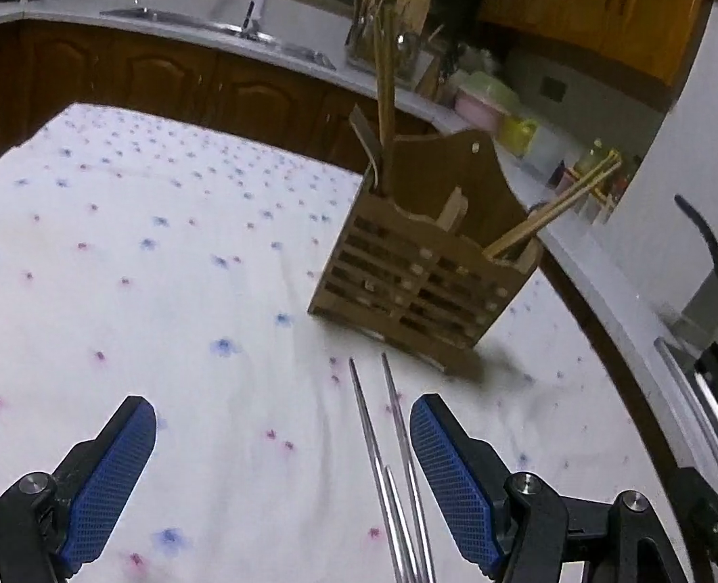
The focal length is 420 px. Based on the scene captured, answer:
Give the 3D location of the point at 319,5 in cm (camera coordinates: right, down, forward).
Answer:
(-10.5, -117.1, 142.3)

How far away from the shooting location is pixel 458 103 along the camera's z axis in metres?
1.632

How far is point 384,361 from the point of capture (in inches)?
13.15

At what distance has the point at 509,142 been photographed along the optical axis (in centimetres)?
139.2

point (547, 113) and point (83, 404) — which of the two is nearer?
point (83, 404)

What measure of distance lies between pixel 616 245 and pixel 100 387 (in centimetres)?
107.7

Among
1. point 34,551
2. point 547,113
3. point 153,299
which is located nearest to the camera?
point 34,551

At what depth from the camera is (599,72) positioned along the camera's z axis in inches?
45.45

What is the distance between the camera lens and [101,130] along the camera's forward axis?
1.388ft

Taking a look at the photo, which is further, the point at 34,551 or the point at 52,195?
the point at 52,195

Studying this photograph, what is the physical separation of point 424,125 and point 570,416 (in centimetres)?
112.8

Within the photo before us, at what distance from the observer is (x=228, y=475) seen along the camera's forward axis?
203 millimetres

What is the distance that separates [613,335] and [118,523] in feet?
2.115

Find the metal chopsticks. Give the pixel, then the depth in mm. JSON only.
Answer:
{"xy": [394, 496], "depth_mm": 241}

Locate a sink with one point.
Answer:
(225, 29)

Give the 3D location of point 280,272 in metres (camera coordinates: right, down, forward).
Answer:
(-0.069, -0.016, 0.362)

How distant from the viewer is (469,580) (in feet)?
0.696

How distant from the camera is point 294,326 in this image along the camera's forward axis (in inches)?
12.55

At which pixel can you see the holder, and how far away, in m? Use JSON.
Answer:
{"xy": [421, 273], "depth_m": 0.310}

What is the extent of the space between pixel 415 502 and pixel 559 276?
57.4cm
